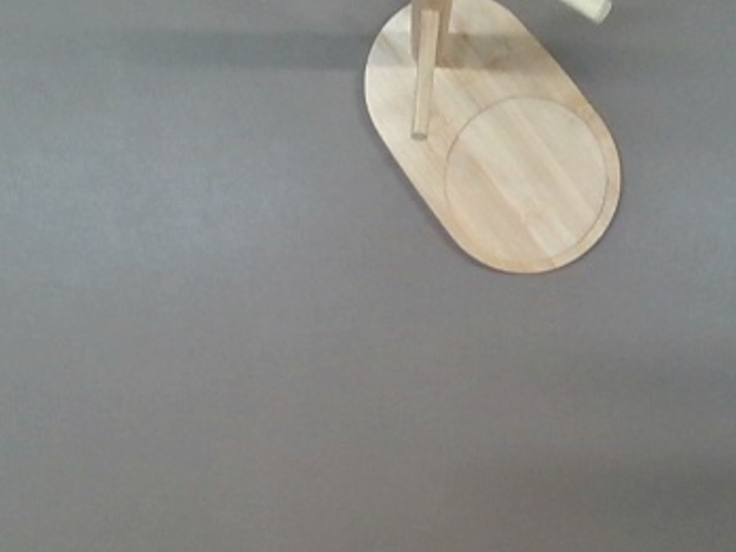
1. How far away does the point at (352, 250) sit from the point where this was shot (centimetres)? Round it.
The depth is 62 cm.
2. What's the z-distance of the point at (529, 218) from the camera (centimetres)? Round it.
The point at (529, 218) sits about 61 cm away.
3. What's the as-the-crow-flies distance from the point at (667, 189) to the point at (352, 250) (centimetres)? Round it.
Somewhere around 24 cm.
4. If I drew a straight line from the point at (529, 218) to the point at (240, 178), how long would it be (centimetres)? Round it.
Around 22 cm, point to point.
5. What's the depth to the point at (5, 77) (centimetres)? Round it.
It's about 63 cm away.
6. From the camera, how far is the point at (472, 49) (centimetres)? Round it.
Roughly 61 cm from the viewpoint.
